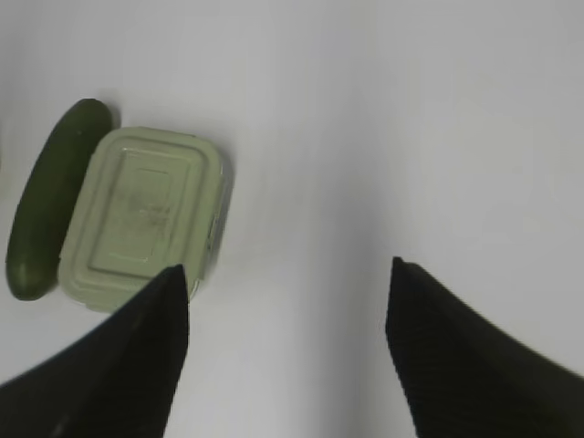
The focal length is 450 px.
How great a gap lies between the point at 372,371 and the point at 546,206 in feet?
0.73

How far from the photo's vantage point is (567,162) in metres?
0.43

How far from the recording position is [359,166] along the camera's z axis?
1.388ft

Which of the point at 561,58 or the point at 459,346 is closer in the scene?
the point at 459,346

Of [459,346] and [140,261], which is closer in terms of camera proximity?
[459,346]

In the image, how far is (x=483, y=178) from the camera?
1.395 ft

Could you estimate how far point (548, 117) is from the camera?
1.462 feet

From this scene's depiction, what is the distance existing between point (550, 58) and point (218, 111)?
34.3 cm

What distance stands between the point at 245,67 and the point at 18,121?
0.22 m

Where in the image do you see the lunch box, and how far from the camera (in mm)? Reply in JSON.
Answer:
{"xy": [141, 220], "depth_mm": 340}

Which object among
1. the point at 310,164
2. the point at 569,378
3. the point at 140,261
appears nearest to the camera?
the point at 569,378

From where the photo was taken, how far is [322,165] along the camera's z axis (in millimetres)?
422

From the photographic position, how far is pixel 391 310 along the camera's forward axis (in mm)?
118

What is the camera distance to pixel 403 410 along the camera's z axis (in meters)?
0.37

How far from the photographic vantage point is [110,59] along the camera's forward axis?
440 mm

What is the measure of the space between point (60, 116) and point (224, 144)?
15.5 cm

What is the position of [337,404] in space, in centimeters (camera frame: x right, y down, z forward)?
(3.5, 16.5, 36.7)

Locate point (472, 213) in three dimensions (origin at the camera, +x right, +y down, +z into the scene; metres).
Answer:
(0.165, 0.010, 0.416)

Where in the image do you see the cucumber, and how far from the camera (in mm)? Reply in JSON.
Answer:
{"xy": [50, 195], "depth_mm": 358}
